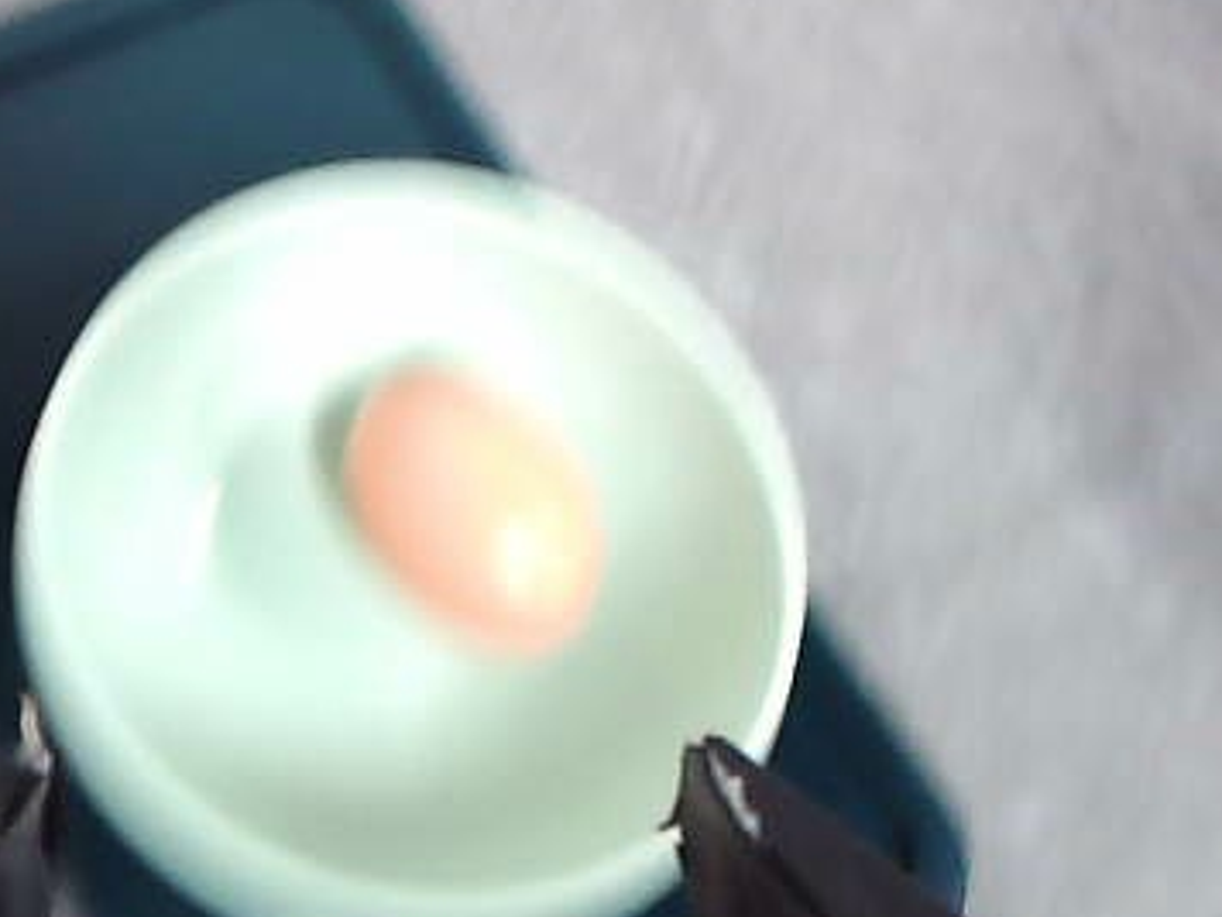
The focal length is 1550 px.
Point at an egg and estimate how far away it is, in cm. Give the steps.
Position in the image: (468, 503)
Edge pixels: (365, 400), (586, 621)
Apparent size = sqrt((586 - 365)**2 + (621 - 400)**2) = 313 px
Real size ~ 6.4 cm
Distance from the camera = focal length * real size / apparent size = 1550 * 6.4 / 313 = 31.7 cm
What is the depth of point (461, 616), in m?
0.319
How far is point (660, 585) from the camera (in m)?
0.304
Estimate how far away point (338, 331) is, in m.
0.312
